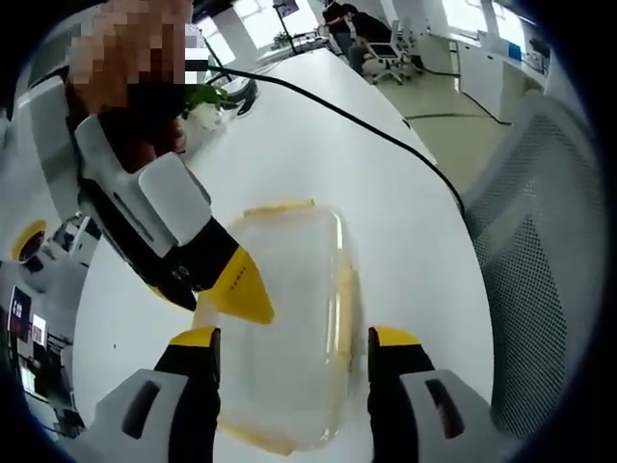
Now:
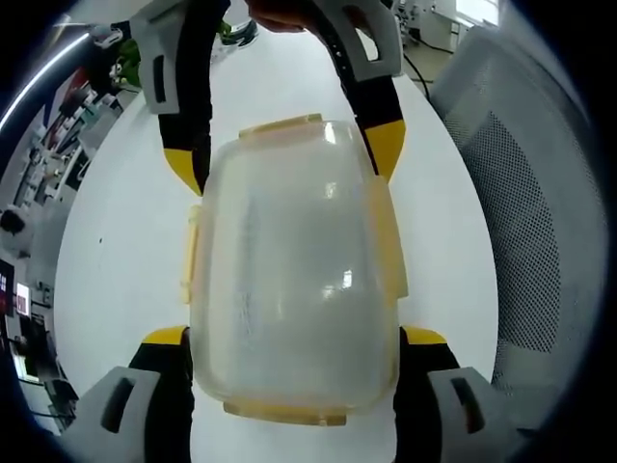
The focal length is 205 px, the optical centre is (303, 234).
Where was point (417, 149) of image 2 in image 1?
[437, 322]
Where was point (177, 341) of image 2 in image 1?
on the gripper
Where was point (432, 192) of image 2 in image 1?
hidden
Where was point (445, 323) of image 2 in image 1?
out of view
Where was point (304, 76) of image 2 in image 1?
[302, 183]
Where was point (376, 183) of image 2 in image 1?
moved
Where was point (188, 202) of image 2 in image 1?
hidden
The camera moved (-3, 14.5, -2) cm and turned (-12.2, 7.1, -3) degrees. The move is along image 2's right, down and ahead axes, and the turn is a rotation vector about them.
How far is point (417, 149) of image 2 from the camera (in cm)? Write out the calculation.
Match in image 1: (437, 322)
Lens distortion: too large to triangulate
Depth ~ 18.7 cm
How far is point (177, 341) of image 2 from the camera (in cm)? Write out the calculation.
Match in image 1: it moves with the camera, so can't triangulate
Depth ~ 7.1 cm
